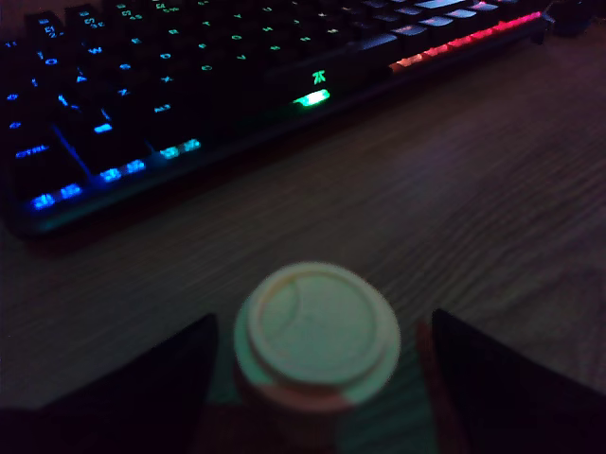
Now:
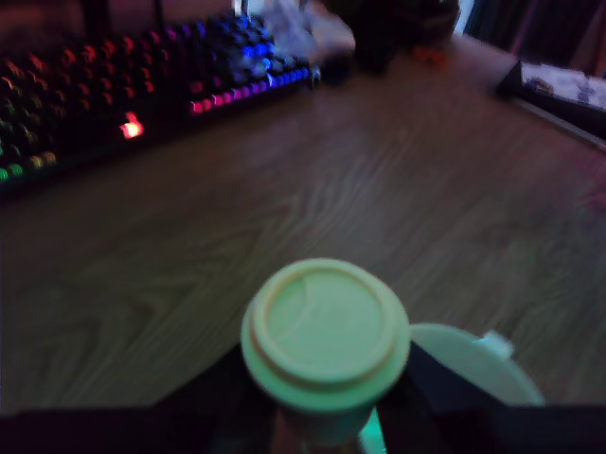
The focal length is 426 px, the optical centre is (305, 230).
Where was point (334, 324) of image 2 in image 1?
moved
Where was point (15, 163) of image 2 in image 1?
[132, 152]
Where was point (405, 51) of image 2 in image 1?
out of view
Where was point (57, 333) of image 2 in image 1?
out of view
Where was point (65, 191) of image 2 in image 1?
[212, 205]
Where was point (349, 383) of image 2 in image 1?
moved
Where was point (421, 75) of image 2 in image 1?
out of view
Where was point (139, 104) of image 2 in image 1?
[324, 52]
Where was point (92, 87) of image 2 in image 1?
[246, 30]
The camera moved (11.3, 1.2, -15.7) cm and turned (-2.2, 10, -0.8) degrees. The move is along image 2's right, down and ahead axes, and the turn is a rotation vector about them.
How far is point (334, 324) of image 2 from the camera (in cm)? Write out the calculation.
Same point in image 1: it moved, so can't triangulate
Depth ≈ 8.8 cm
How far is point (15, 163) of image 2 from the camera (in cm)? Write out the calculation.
Same point in image 1: (132, 152)
Lens distortion: small
Without the rotation = (132, 152) rotated by (2.2, -10, 0.8) degrees = (37, 124)
Shift in y = 124 − 163 = -39 px
Pixels from centre = 124 − 230 = -106 px
Depth = (focal length × move down − pixels from centre × move ahead) ÷ shift = (426 × 1.2 − (-106) × (-15.7)) ÷ (-39) = (511.2 − 1664.2) ÷ (-39) = -1153 ÷ (-39) = 29.6 cm
